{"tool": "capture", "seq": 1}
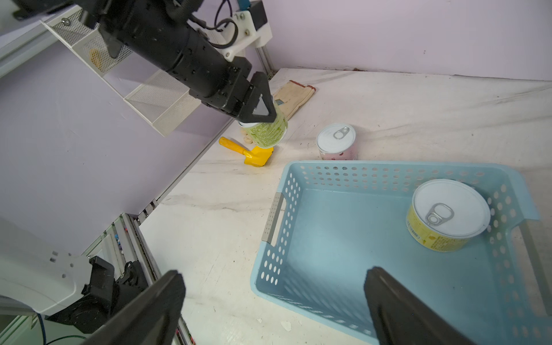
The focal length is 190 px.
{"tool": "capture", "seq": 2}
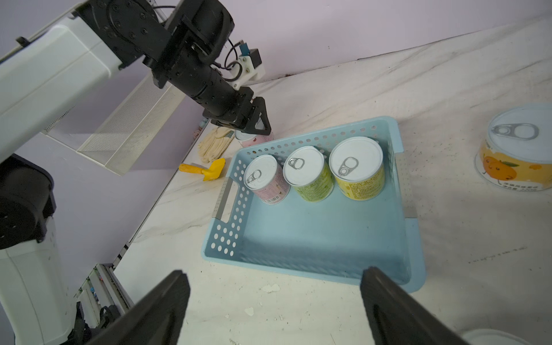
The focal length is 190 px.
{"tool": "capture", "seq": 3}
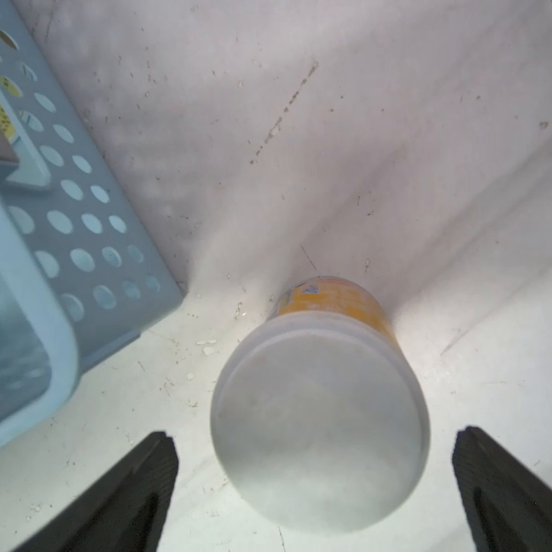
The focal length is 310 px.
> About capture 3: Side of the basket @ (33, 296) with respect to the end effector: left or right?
left
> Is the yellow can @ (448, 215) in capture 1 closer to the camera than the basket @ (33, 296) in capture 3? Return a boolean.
False
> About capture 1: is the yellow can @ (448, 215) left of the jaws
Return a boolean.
False
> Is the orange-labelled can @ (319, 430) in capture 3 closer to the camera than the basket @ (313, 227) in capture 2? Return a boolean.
True
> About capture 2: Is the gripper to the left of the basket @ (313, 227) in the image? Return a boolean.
True
